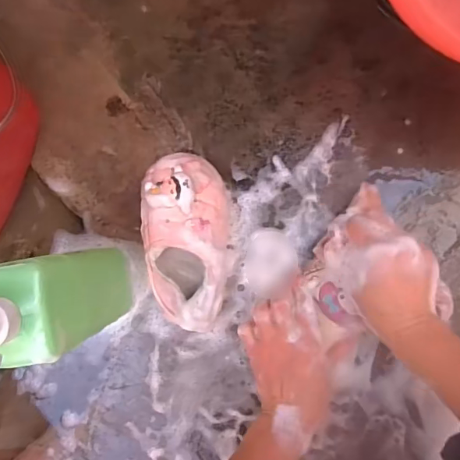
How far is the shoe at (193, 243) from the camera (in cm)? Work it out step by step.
Edges: (187, 152), (193, 333)
Actual span across the view ≈ 20.0 cm
Apparent span = √((193 - 187)² + (333 - 152)²) = 181 px
Focal length ≈ 470 px
Depth = focal length × actual span / apparent span = 470 × 20.0 / 181 = 51.9 cm
